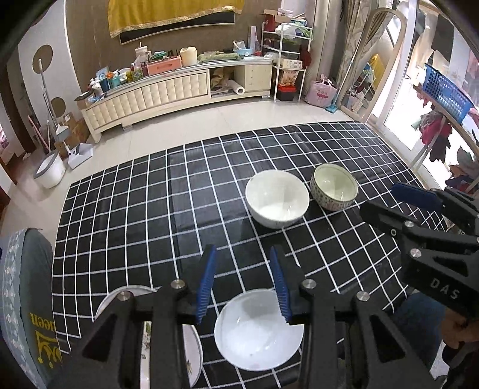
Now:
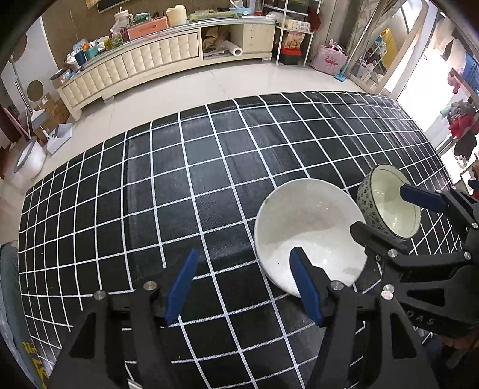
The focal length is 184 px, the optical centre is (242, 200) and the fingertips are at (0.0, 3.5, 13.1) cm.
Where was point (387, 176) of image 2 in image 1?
[333, 171]
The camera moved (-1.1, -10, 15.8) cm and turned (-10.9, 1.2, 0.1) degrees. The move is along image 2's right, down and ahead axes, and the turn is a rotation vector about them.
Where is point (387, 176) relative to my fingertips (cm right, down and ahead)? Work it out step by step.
Match in image 1: (333, 171)
Lens distortion: too large to triangulate
Depth ≈ 19.9 cm
Right of the camera ≈ 20.7 cm
Down from the camera ≈ -3.4 cm
From the fingertips = (right, down, depth) − fingertips = (20.7, -3.4, 19.9) − (0.0, 3.5, 13.1) = (20.7, -6.9, 6.8) cm
Between the fingers? no
